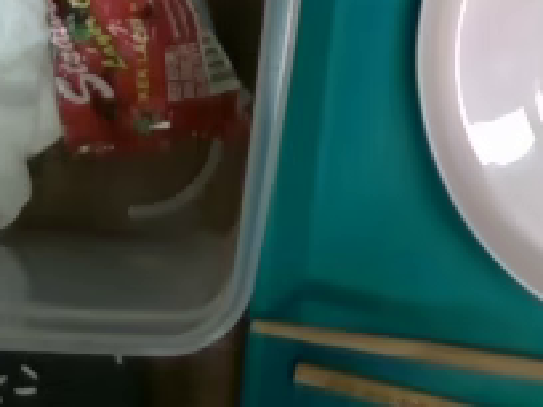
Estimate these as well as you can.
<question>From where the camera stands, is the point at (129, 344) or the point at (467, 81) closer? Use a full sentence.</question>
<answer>Of the point at (129, 344) and the point at (467, 81), the one in front from the camera's view is the point at (129, 344).</answer>
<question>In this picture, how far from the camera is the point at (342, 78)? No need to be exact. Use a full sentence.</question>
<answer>The point at (342, 78) has a depth from the camera of 29 centimetres.</answer>
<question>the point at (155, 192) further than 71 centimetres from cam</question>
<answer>nope</answer>
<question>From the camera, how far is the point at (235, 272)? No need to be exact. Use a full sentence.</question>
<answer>The point at (235, 272) lies at roughly 20 centimetres from the camera.</answer>
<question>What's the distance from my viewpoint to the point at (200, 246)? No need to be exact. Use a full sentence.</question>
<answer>The distance from the camera to the point at (200, 246) is 29 centimetres.</answer>
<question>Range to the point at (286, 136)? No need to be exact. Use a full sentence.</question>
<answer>The point at (286, 136) appears at a camera distance of 29 centimetres.</answer>
